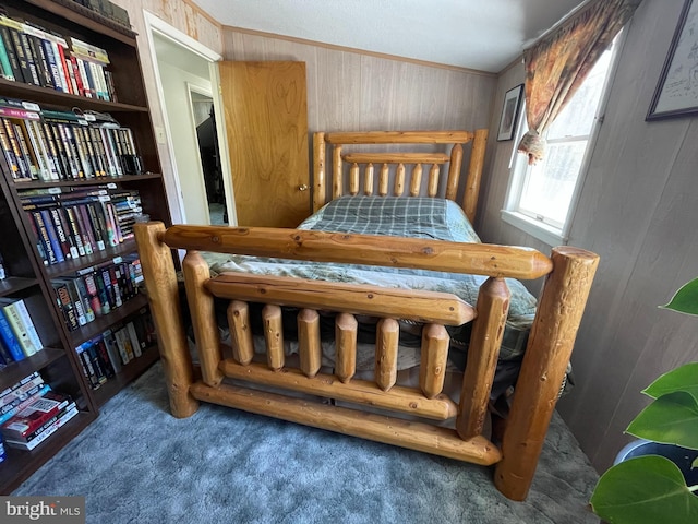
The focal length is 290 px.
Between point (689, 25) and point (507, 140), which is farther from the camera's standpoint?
point (507, 140)

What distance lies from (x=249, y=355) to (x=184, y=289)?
0.42 m

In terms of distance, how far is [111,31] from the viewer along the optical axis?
1.35 metres

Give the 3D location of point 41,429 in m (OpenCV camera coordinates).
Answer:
(-1.25, 0.68, 1.17)

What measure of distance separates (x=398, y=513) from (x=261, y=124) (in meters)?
2.95

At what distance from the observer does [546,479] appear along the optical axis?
1128mm

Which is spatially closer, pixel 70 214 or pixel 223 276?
pixel 223 276

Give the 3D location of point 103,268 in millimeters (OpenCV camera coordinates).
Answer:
(-1287, 31, 1505)

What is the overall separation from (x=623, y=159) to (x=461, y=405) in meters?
1.17

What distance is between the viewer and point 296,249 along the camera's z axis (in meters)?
0.93

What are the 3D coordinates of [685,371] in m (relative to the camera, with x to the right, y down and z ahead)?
(0.54, 0.18, 0.46)

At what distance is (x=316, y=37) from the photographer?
2.43m

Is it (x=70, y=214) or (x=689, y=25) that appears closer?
(x=689, y=25)

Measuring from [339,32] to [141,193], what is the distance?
1.89m

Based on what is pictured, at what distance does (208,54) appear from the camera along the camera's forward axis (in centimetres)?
247

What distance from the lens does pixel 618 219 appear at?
1.16 m

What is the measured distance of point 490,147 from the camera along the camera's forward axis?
2.55 meters

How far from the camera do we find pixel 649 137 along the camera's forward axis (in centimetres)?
105

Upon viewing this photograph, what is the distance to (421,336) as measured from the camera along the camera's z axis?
1.02 metres

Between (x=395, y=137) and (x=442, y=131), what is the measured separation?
39 cm

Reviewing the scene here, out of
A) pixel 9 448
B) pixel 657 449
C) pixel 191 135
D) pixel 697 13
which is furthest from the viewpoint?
pixel 191 135

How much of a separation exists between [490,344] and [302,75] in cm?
265

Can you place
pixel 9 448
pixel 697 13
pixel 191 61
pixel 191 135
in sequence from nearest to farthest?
pixel 697 13 < pixel 9 448 < pixel 191 61 < pixel 191 135
